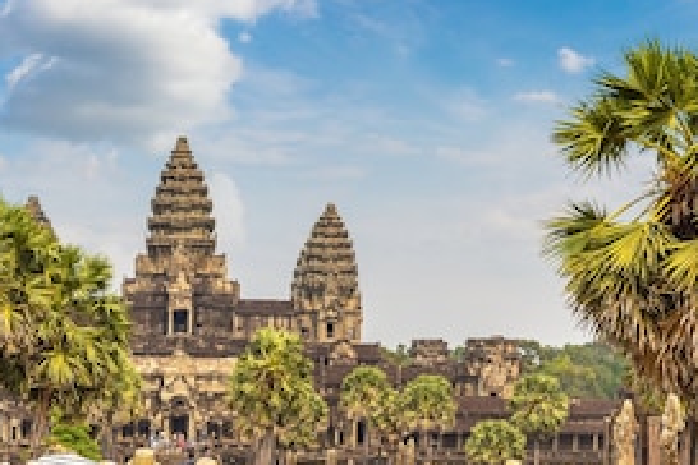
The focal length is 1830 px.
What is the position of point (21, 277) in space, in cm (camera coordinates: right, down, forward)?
(-794, 108, 4392)

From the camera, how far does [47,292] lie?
4451cm

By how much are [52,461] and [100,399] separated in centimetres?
3125

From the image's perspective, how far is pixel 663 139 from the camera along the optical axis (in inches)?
900

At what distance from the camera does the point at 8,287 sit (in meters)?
43.1

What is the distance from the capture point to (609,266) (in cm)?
2224

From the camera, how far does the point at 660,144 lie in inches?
899

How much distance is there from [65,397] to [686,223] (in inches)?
1369

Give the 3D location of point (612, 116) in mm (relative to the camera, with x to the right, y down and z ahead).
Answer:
(3228, -1425, 22923)

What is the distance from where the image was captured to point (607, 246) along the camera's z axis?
2249 centimetres

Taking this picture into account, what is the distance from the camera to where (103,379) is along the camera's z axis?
56268mm

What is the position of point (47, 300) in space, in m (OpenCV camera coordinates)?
(-7.35, 1.65, 44.14)

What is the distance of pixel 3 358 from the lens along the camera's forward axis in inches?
1827

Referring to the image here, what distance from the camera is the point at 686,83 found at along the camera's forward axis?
891 inches
